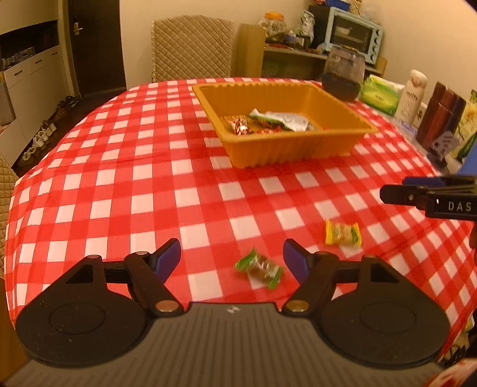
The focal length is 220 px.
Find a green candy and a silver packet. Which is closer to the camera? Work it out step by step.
Green candy: pixel (259, 268), depth ~ 18.9 cm
Silver packet: pixel (283, 119), depth ~ 36.5 cm
Compare the depths: 18.9 < 36.5
Closer to the camera: green candy
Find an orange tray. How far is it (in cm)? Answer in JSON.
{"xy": [298, 149], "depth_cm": 30.1}
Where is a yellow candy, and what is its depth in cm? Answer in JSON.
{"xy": [343, 234], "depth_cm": 22.5}
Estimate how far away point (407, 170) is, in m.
0.348
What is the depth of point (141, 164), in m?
0.300
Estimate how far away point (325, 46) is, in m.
1.027
